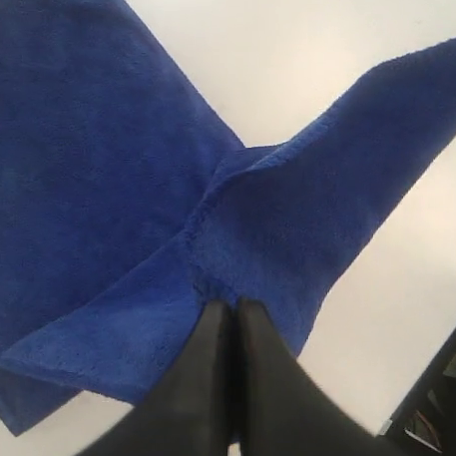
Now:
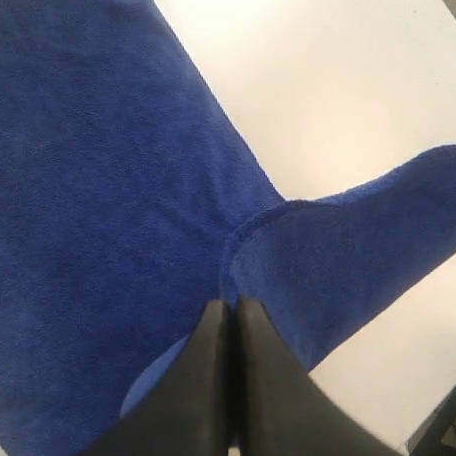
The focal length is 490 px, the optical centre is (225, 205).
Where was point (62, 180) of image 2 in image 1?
[58, 207]
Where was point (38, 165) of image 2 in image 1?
[32, 196]
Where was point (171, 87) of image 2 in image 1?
[149, 88]
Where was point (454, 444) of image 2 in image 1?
[455, 375]
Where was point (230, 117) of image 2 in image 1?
[213, 106]
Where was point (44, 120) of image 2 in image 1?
[29, 148]
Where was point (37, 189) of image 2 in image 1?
[36, 221]
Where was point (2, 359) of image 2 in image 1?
[34, 390]
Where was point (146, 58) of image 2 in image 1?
[119, 60]
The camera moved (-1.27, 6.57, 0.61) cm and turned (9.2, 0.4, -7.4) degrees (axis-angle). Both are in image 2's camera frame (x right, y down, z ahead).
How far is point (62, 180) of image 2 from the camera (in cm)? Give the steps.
Same point in image 1: (58, 207)
Lens distortion: small
With the camera's turn undone = (58, 207) rotated by (-9.2, -0.4, 7.4) degrees = (48, 264)
Parallax in y = 264 − 180 = 84 px
Pixels from centre = 264 − 205 = 59 px
Depth = (focal length × move down − pixels from centre × move ahead) ÷ parallax = (490 × 6.57 − 59 × 0.61) ÷ 84 = (3219.3 − 35.99) ÷ 84 = 3183.31 ÷ 84 = 37.9 cm
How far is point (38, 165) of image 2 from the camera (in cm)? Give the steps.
Same point in image 1: (32, 196)
Lens distortion: small
With the camera's turn undone = (32, 196) rotated by (-9.2, -0.4, 7.4) degrees = (25, 250)
Parallax in y = 250 − 165 = 85 px
Pixels from centre = 250 − 205 = 45 px
Depth = (focal length × move down − pixels from centre × move ahead) ÷ parallax = (490 × 6.57 − 45 × 0.61) ÷ 85 = (3219.3 − 27.45) ÷ 85 = 3191.85 ÷ 85 = 37.6 cm
